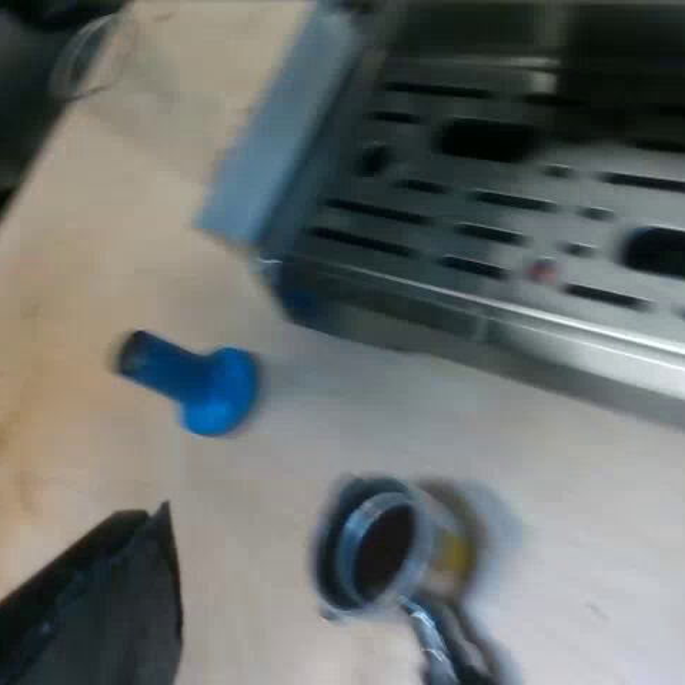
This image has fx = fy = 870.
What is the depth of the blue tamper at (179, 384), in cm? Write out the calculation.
Actual span: about 7.5 cm
Edge pixels: (117, 373), (259, 399)
Span in pixels = sqrt((259 - 117)^2 + (399 - 373)^2) = 144 px
Depth = focal length * actual span / span in pixels = 870 * 7.5 / 144 = 45.3 cm
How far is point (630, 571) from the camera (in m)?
0.34
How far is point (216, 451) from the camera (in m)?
0.47
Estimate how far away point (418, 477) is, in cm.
40.1
